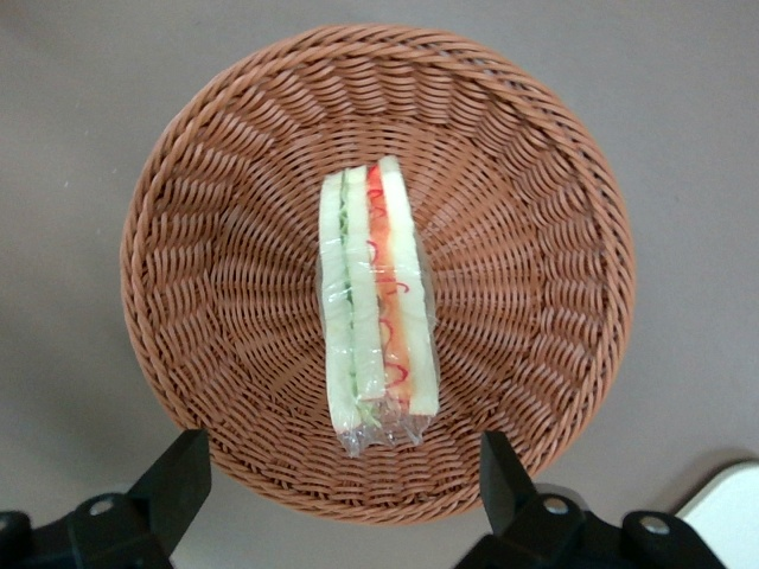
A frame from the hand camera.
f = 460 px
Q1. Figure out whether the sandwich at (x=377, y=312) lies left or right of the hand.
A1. Right.

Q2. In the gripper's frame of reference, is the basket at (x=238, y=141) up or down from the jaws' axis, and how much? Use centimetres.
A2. 12.0 cm up.

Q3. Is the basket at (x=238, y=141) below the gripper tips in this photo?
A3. No.

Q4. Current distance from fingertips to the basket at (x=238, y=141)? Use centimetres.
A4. Roughly 18.7 cm.

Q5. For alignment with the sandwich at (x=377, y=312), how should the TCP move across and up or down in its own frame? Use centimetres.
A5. 1.0 cm right; 3.4 cm up.

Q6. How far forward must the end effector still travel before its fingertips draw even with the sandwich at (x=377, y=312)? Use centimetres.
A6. Roughly 5.6 cm.

